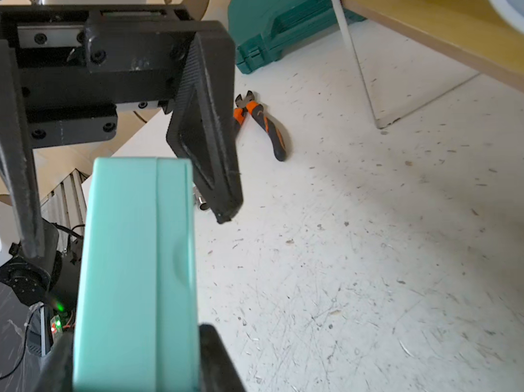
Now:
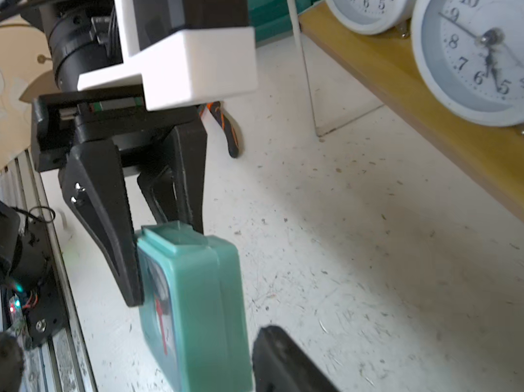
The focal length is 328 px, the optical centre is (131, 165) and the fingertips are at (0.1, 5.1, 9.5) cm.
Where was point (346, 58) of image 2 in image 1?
[399, 19]
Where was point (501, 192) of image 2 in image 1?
out of view
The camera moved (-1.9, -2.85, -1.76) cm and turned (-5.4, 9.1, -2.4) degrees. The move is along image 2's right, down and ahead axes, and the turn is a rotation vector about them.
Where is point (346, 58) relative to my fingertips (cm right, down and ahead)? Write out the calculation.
Same point in image 1: (399, 19)
Lens distortion: small
Corrected for the turn = (399, 19) rotated by (5.4, -9.1, 2.4) degrees = (336, 9)
Shift in y = 9 - 58 = -49 px
Pixels from centre = 9 - 165 = -156 px
Depth = (focal length · move down - pixels from centre · move ahead) / shift = (328 · (-2.85) - (-156) · (-1.76)) / (-49) = (-934.8 - 274.56) / (-49) = -1209.36 / (-49) = 24.7 cm
Right of the camera ≈ 16.2 cm
Down from the camera ≈ -7.5 cm
Offset = (right, down, depth) - fingertips = (16.2, -7.5, 24.7) - (0.1, 5.1, 9.5) = (16.1, -12.6, 15.2) cm
Between the fingers? no
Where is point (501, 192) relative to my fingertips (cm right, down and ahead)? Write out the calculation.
Same point in image 1: out of view, so can't triangulate
Depth by eye ≈ 16.4 cm
Right of the camera = (x - centre x) · depth / focal length = (501 - 131) · 16.4 / 328 = 18.5 cm
Down from the camera = (y - centre y) · depth / focal length = (192 - 165) · 16.4 / 328 = 1.3 cm
Offset = (right, down, depth) - fingertips = (18.5, 1.3, 16.4) - (0.1, 5.1, 9.5) = (18.4, -3.8, 6.9) cm
Between the fingers? no
